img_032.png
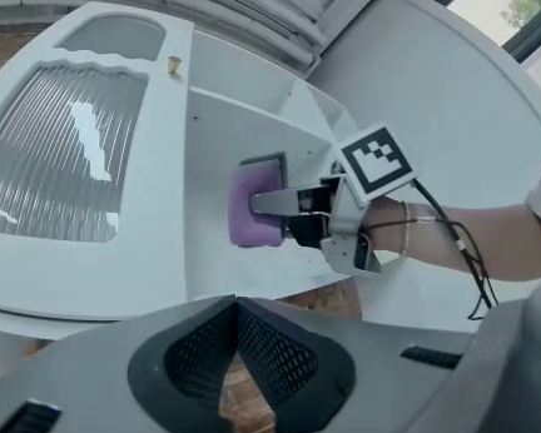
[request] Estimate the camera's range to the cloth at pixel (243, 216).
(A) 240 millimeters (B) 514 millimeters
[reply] A
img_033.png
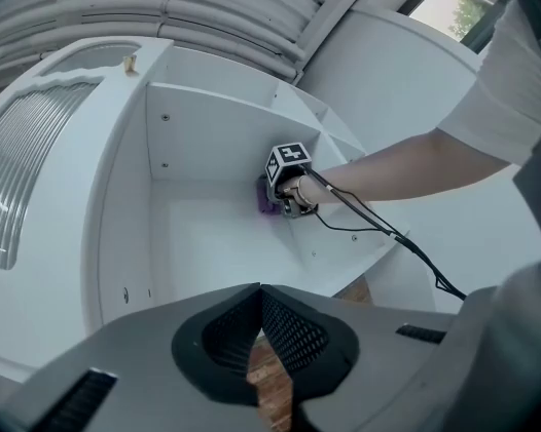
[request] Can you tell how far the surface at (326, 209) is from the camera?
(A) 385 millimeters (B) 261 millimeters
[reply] A
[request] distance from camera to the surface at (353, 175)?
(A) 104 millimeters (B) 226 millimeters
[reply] B
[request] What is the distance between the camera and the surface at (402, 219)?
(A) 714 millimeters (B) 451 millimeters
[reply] B
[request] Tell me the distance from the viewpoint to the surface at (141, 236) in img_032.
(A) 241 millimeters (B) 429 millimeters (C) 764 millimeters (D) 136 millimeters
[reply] D
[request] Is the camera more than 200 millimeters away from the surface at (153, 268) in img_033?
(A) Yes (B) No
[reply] A
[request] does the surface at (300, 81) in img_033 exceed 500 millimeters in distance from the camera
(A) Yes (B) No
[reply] A
